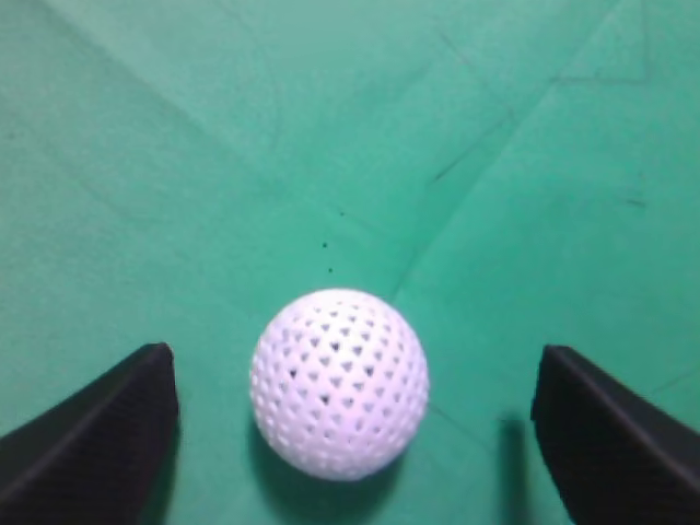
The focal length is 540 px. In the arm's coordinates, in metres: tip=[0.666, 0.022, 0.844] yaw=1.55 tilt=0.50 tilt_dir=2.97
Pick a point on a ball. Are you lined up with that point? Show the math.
Ball: at (340, 384)
Spot straight below the gripper: (360, 385)
Offset right in the picture ≈ -0.006 m
Offset up in the picture ≈ 0.002 m
Picture right, in the arm's axes = (cos(yaw), sin(yaw)) = (cos(1.55), sin(1.55)) = (0.021, 1.000)
Picture up, in the arm's axes = (-sin(yaw), cos(yaw)) = (-1.000, 0.021)
Move = offset right × picture right + offset up × picture up = -0.006 × (0.021, 1.000) + 0.002 × (-1.000, 0.021) = (-0.002, -0.006) m
Goal = tip + move = (0.666, 0.022) + (-0.002, -0.006) = (0.664, 0.016) m
Distance to move = √((-0.002)² + (-0.006)²) = 0.006 m
Lined up (within 0.02 m)? 0.006 < 0.02, so yes
